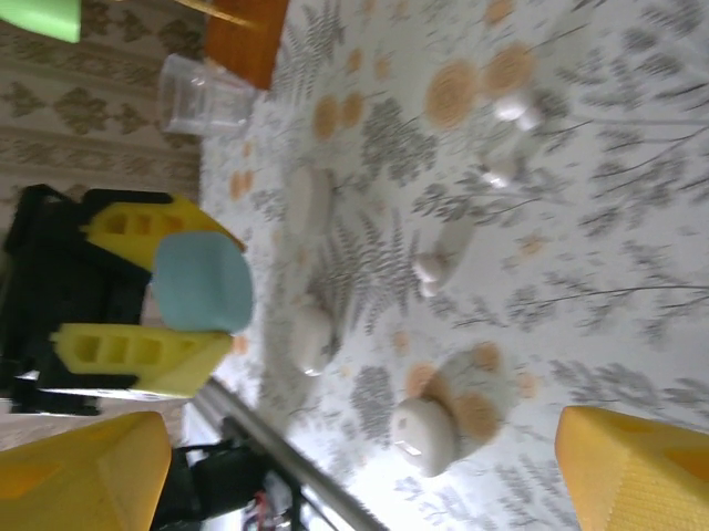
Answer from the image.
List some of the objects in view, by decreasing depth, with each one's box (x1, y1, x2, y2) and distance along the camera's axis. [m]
- brown wooden block: [205, 0, 289, 90], 0.483 m
- clear plastic cup: [158, 54, 256, 136], 0.469 m
- white round container: [290, 301, 333, 376], 0.373 m
- white round container: [390, 398, 456, 477], 0.264 m
- white earbud: [482, 159, 518, 189], 0.230 m
- white earbud: [493, 90, 544, 131], 0.221 m

